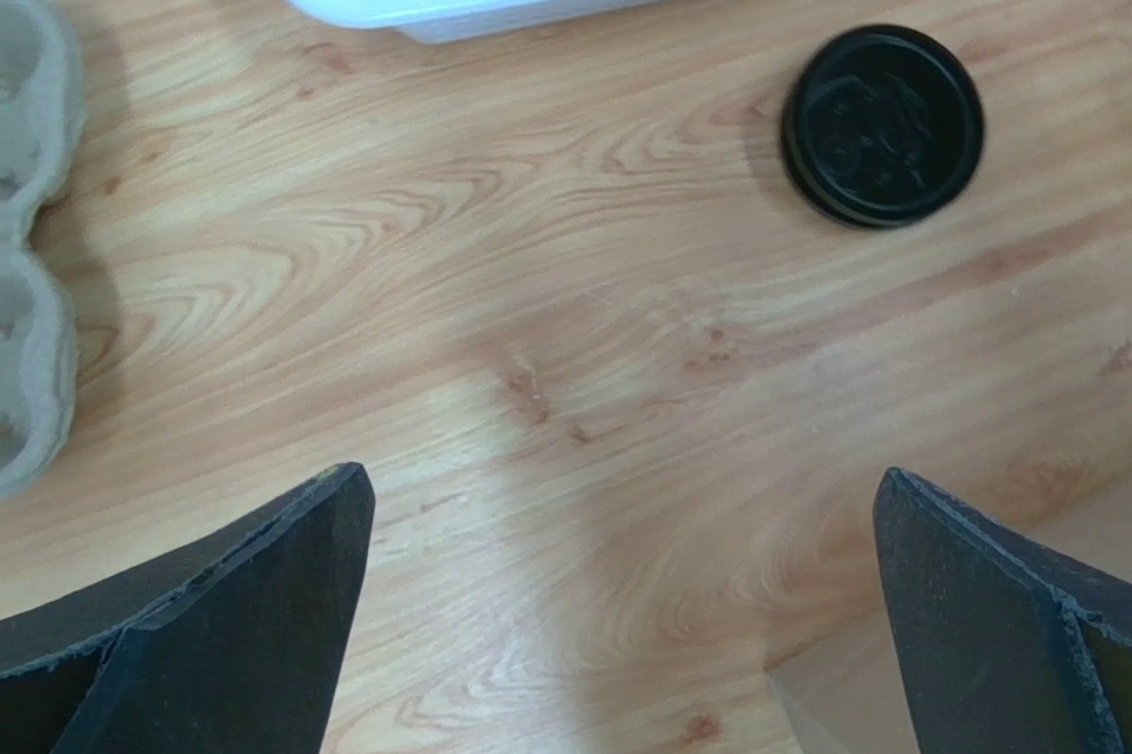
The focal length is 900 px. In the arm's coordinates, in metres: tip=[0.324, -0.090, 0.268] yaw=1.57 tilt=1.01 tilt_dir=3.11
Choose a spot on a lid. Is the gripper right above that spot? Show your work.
Lid: at (880, 126)
Where the gripper would land: (595, 494)
Error right in the picture: about 0.128 m
Error up in the picture: about 0.169 m
Picture right, in the arm's axes = (cos(yaw), sin(yaw)) = (cos(1.57), sin(1.57)) = (0.001, 1.000)
Picture up, in the arm's axes = (-sin(yaw), cos(yaw)) = (-1.000, 0.001)
Move = error right * picture right + error up * picture up = 0.128 * (0.001, 1.000) + 0.169 * (-1.000, 0.001) = (-0.169, 0.128) m
Goal = tip + move = (0.324, -0.090) + (-0.169, 0.128) = (0.155, 0.038) m
Distance to move = sqrt((-0.169)^2 + 0.128^2) = 0.212 m
Lined up (within 0.02 m)? 0.212 >= 0.02, so no
